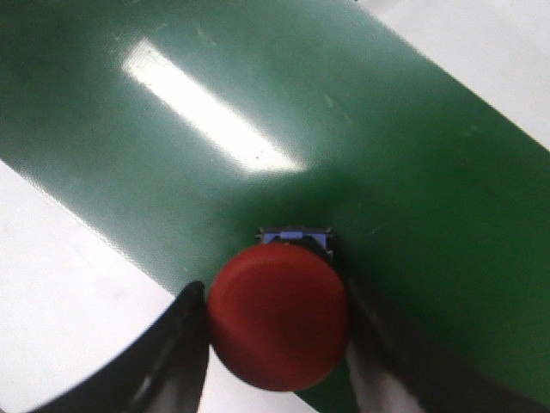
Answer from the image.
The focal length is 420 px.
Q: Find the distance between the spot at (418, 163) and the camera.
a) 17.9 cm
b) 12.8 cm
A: a
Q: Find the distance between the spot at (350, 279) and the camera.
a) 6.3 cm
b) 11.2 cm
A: b
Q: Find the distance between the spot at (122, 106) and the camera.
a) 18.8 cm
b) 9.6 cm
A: a
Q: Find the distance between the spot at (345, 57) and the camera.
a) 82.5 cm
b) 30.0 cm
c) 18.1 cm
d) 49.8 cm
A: c
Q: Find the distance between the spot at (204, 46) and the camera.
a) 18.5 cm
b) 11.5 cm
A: a
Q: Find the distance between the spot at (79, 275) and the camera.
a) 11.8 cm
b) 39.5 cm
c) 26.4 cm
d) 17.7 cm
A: c
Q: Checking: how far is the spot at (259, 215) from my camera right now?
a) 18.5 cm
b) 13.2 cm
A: a
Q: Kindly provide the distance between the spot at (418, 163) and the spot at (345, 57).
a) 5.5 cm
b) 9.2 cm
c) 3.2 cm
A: a
